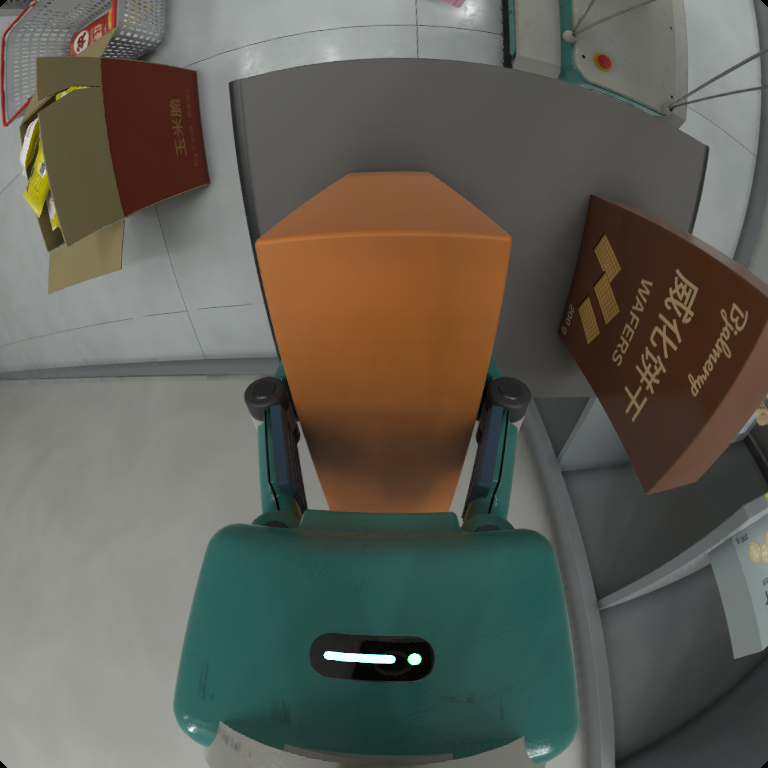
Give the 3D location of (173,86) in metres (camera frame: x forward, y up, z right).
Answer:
(0.417, 0.708, -0.501)

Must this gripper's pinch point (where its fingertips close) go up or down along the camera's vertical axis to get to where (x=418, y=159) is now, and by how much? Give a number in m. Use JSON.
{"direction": "up", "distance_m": 0.138}

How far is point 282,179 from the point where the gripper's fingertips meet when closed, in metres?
0.16

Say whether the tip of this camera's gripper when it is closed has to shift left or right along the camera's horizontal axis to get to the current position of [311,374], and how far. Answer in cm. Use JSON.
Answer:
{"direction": "left", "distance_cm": 2.1}

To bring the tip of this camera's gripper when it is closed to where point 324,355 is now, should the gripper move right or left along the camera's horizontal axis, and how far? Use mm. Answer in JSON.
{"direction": "left", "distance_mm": 17}

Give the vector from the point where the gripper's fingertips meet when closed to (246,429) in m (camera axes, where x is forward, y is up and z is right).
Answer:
(0.742, -0.144, -0.401)

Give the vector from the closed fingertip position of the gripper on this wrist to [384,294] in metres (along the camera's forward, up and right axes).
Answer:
(-0.067, 0.008, -0.002)

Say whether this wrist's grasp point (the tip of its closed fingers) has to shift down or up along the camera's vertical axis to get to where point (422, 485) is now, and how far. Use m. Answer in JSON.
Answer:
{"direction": "down", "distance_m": 0.051}

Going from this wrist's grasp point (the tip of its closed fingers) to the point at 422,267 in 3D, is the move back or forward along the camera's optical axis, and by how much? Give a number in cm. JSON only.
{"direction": "back", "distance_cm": 7.1}

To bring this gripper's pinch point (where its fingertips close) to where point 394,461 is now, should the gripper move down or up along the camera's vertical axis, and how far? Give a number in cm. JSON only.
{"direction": "down", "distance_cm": 3.9}

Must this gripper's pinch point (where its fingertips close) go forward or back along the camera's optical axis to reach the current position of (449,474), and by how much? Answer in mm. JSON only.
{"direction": "back", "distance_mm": 20}

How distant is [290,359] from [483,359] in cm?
5.0

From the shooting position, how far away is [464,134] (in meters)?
0.17

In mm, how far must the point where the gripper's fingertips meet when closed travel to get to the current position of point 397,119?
162

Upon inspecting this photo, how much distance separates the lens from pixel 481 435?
0.342 feet

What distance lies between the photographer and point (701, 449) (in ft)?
0.37

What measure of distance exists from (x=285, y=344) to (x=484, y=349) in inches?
1.96

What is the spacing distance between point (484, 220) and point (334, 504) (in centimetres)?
12.2

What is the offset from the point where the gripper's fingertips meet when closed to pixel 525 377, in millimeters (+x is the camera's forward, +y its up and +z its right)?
(168, -5, 140)

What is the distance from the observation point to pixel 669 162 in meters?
0.14
